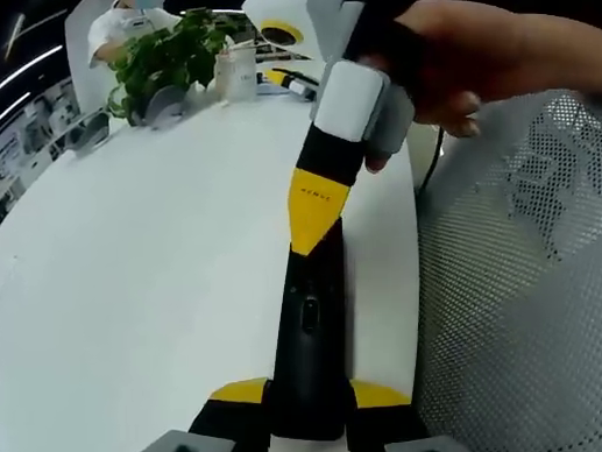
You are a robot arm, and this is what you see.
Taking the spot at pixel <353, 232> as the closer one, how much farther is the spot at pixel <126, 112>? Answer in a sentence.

I'd say 259 millimetres.

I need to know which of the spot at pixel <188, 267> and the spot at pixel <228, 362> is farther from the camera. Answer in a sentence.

The spot at pixel <188, 267> lies farther out.

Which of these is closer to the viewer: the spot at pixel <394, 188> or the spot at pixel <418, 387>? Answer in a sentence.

The spot at pixel <418, 387> is closest.

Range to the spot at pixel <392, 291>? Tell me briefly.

Around 151 millimetres.

